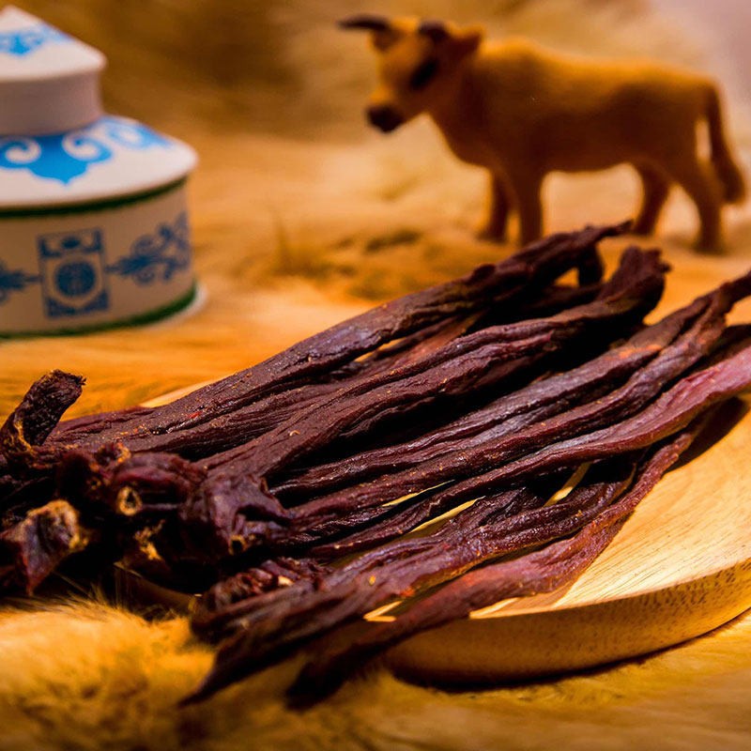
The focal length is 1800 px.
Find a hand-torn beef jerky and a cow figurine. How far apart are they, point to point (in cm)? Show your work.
Hand-torn beef jerky: at (380, 329), depth ~ 49.2 cm
Cow figurine: at (554, 119), depth ~ 61.8 cm
Gap across the image ~ 9.6 cm
Depth gap = 61.8 - 49.2 = 12.6 cm
Straight-line distance = sqrt(gap across the image**2 + depth gap**2) = sqrt(9.6**2 + 12.6**2) = 15.8 cm
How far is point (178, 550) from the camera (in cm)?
42.6
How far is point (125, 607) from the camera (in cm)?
44.0
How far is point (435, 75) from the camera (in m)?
0.61
